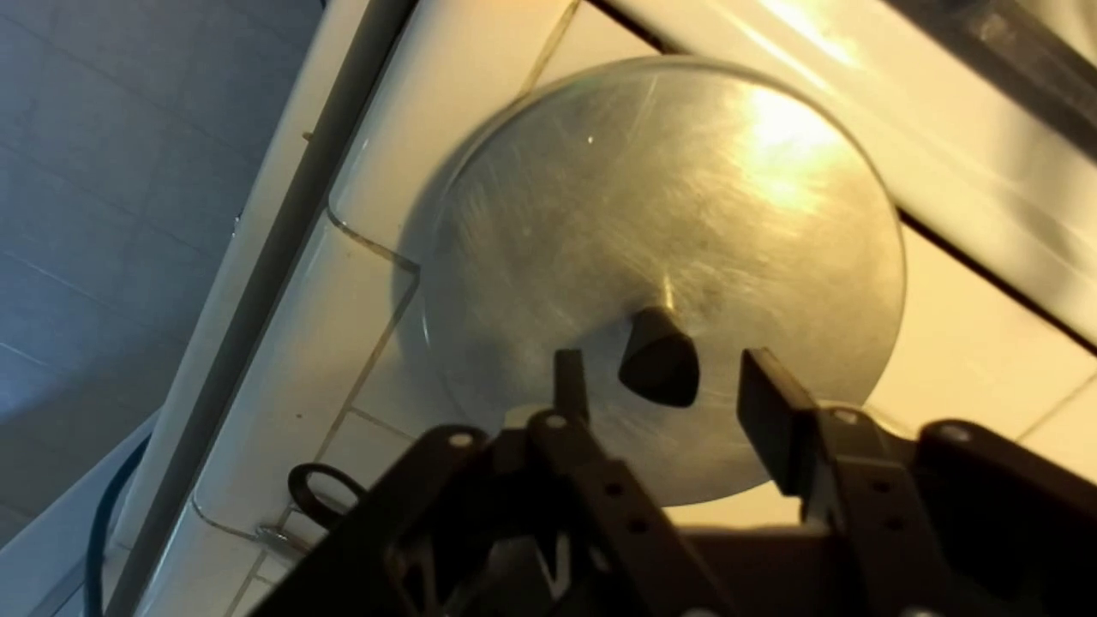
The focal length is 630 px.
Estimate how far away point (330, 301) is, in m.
0.232
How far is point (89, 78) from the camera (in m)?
1.161
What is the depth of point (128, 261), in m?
1.314
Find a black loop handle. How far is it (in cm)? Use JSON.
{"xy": [300, 491], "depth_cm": 22.1}
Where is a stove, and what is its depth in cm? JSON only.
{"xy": [959, 192], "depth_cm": 20.7}
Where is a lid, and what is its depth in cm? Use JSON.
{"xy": [686, 214], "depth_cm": 18.5}
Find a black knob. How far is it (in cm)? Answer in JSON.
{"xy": [659, 363], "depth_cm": 17.0}
